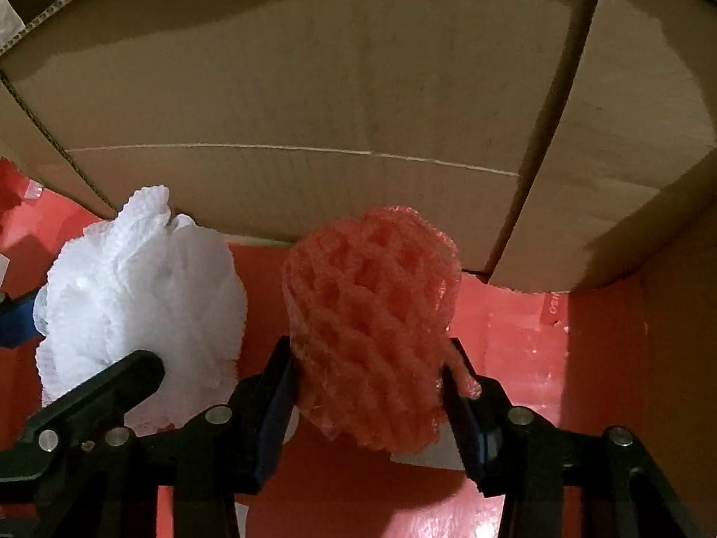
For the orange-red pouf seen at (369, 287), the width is 4.6 centimetres.
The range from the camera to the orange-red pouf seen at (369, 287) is 9.7 centimetres.
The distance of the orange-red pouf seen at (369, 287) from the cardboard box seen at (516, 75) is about 6.7 centimetres.
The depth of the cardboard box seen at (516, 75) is 6.9 centimetres.
